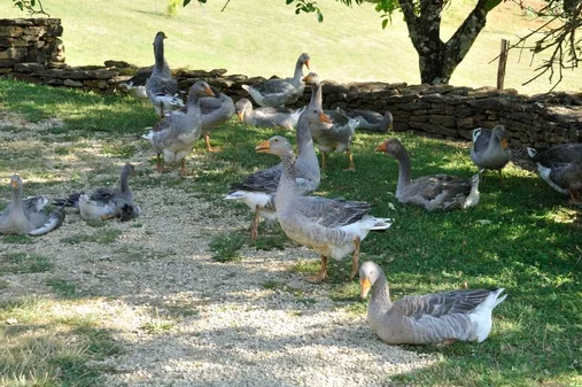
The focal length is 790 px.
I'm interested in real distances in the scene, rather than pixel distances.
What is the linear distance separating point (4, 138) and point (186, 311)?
7.82 m

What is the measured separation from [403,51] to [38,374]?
30.9 metres

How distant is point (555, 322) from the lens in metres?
7.12

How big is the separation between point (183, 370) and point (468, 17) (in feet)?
40.9

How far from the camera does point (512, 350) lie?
651cm

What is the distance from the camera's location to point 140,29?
30287 mm

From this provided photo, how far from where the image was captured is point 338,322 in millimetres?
7193

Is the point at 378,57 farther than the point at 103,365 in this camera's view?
Yes

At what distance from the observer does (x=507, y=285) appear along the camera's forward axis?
7973 millimetres

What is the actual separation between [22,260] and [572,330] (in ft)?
18.3

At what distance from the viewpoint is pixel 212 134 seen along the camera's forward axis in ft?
48.4

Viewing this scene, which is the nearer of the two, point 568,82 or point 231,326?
point 231,326

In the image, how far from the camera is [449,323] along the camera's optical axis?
649 centimetres

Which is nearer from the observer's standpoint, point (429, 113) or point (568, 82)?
point (429, 113)

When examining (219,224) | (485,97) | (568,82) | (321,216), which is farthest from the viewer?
(568,82)

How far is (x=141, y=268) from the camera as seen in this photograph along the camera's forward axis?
849cm

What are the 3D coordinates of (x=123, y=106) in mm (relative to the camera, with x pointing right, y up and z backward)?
(-3497, 1821, -16593)

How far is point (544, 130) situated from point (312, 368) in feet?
28.7

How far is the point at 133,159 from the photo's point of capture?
42.3 ft

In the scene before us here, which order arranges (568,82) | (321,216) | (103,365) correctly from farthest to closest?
(568,82)
(321,216)
(103,365)

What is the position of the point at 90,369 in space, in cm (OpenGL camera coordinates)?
(-153, -134, -608)

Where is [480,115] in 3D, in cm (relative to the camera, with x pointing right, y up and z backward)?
(366, 151, -1527)

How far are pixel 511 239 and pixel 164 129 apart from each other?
17.6 feet
